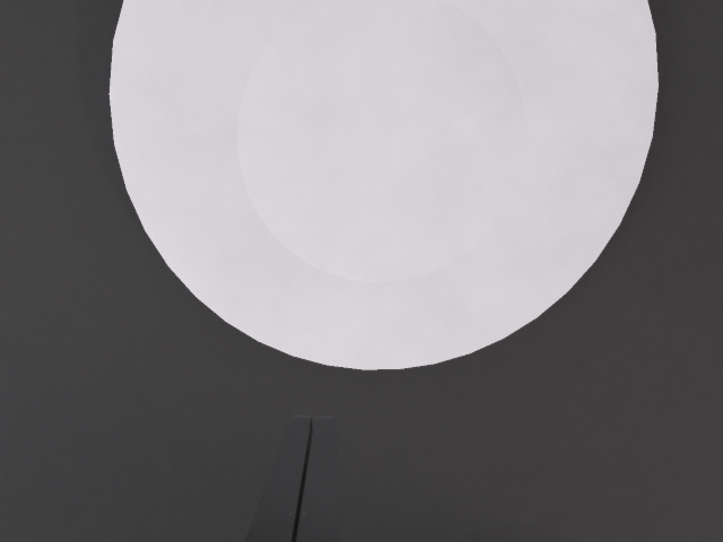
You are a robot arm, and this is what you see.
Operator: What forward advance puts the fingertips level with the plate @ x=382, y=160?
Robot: I'd say 13.2cm.
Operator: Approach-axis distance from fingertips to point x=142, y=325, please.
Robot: Estimated 13.7cm.
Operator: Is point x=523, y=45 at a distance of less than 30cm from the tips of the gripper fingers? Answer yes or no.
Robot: Yes
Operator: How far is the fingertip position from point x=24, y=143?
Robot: Distance is 20.9cm.
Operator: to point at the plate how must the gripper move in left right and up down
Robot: That's 2.3cm to the right and 3.8cm up.
